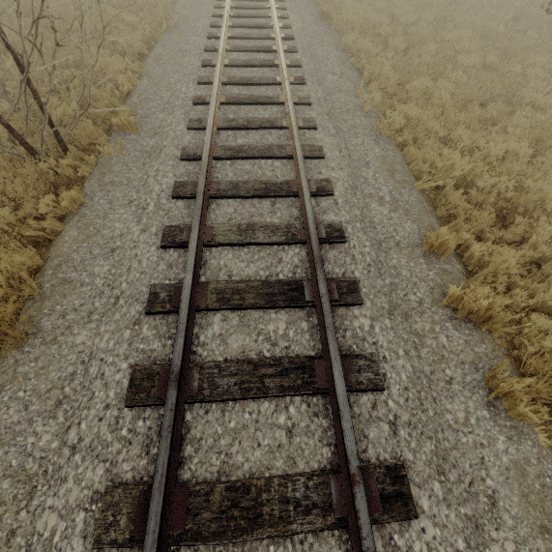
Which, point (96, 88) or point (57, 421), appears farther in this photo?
point (96, 88)

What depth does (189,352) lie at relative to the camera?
10.6ft

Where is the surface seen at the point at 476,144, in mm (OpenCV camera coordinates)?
(4361, -2864, 6598)

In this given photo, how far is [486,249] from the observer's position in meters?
4.80

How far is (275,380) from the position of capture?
10.1ft

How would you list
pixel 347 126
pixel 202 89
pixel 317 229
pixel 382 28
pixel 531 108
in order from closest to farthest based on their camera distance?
pixel 317 229
pixel 347 126
pixel 202 89
pixel 531 108
pixel 382 28

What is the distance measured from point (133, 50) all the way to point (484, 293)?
11.0 metres

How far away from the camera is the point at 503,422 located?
305 centimetres

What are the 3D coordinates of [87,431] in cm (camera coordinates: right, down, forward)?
(-172, 142, 288)

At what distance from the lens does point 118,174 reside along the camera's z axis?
531 cm

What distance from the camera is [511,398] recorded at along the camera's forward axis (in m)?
3.07

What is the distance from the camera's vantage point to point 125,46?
934cm

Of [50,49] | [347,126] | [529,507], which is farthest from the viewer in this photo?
[50,49]

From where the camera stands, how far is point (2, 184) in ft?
17.7

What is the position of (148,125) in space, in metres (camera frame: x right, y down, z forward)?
(-2.57, -3.04, 6.26)

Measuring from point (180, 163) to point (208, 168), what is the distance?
574 millimetres

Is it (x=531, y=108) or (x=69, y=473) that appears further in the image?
(x=531, y=108)

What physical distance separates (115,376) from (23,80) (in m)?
4.62

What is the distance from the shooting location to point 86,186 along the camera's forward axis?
5.32 metres

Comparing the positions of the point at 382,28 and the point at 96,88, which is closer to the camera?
the point at 96,88

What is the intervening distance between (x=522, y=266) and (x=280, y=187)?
13.6 ft

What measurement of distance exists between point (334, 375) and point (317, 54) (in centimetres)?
929

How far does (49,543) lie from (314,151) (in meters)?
5.76
